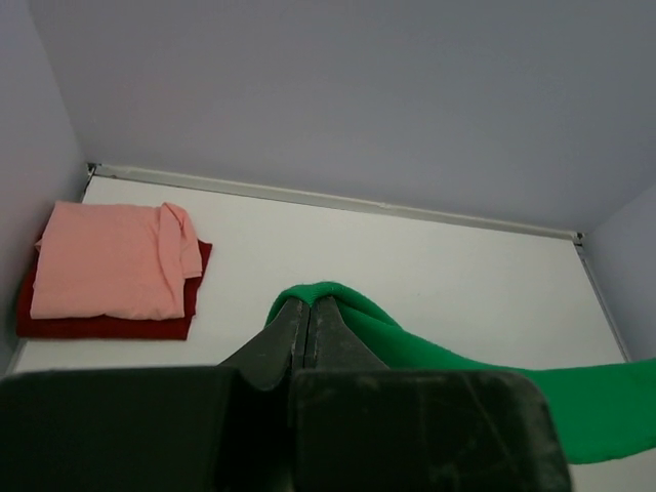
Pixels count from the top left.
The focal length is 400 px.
Say the depth of the spot at pixel x=103, y=210.

67 cm

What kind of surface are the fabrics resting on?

They are on a smooth, flat white surface with greyish walls around it.

In this image, which is closer: the folded dark red t-shirt at x=104, y=326 or the spot at pixel x=314, y=316?

the spot at pixel x=314, y=316

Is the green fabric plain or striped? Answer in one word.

Plain

which is nearer, the spot at pixel x=344, y=110 or the spot at pixel x=103, y=335

the spot at pixel x=103, y=335

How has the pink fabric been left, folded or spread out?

Folded, on top of another cloth

